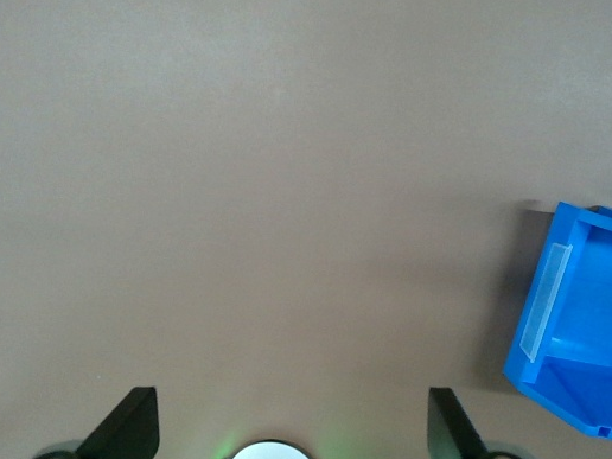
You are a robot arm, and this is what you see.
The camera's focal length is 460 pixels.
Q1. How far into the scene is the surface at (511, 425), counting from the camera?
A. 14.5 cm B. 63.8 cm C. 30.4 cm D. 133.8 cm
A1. B

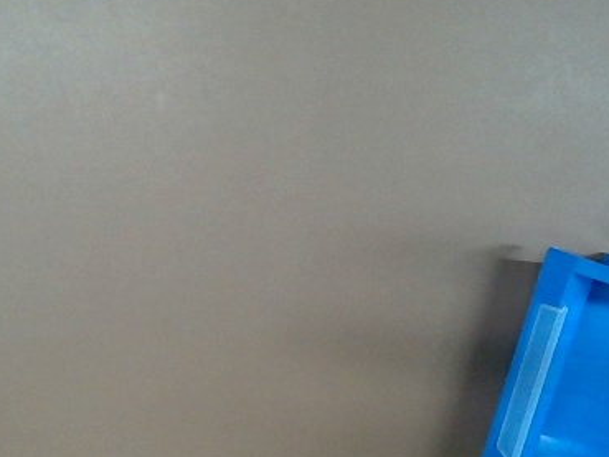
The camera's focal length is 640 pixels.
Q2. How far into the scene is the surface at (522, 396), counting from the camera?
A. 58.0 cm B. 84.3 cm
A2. A

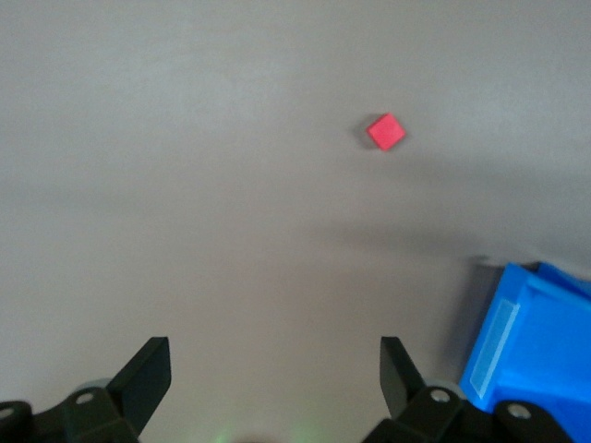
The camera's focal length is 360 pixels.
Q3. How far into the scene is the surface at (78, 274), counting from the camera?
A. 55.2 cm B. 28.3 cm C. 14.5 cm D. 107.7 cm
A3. A

